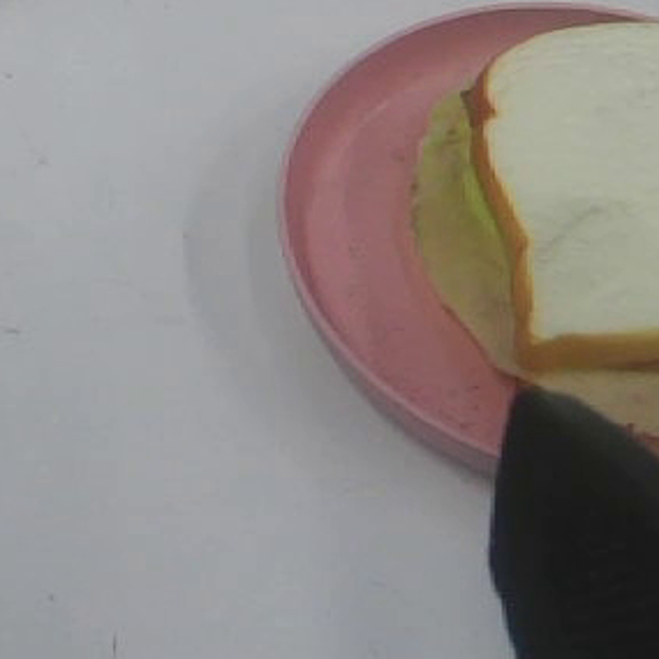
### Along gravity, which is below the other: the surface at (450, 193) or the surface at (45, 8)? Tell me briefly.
The surface at (45, 8) is lower.

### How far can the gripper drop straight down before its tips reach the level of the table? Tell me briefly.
I'd estimate 24.4 centimeters.

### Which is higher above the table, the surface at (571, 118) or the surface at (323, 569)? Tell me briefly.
The surface at (571, 118) is higher.

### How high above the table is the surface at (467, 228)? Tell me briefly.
Its height is 2.9 centimeters.

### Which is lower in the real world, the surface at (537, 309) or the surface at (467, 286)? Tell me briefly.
It's the surface at (467, 286).

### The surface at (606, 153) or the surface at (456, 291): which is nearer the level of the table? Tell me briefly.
It's the surface at (456, 291).

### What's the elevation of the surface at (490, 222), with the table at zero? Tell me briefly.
It's 3.8 centimeters up.

